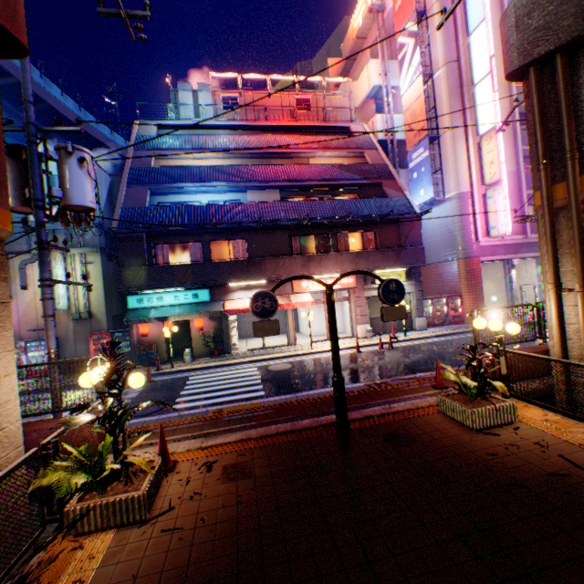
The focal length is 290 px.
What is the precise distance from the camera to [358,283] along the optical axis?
18.5m

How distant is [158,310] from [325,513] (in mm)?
14674

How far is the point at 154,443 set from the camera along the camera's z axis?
6.69 meters

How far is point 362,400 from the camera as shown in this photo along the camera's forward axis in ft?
27.8

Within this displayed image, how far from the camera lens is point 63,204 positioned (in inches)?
301

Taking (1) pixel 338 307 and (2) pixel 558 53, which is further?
(1) pixel 338 307

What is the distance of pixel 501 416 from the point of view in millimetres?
5883

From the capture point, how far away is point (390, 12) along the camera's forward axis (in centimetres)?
2552

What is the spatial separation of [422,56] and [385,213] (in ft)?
46.2

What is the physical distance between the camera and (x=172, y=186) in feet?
58.2

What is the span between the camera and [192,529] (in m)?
4.01

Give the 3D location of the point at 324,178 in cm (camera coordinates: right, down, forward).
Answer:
(218, -763, 1961)

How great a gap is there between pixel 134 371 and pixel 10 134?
122 feet

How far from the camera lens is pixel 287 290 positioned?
1783 centimetres

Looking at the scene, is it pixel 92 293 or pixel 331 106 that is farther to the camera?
pixel 331 106

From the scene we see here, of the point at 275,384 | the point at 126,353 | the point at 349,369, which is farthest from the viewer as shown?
the point at 126,353

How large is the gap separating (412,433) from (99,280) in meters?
18.6

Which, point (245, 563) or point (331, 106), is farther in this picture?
point (331, 106)

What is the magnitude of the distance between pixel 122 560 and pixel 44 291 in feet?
20.7

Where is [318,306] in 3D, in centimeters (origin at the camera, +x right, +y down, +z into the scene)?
(199, 104, 2156)

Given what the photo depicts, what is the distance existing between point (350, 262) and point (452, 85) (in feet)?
48.5

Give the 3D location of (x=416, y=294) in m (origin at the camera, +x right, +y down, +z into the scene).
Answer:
(8.20, 0.15, 19.23)

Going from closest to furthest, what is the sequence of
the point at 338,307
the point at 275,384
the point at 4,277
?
1. the point at 4,277
2. the point at 275,384
3. the point at 338,307
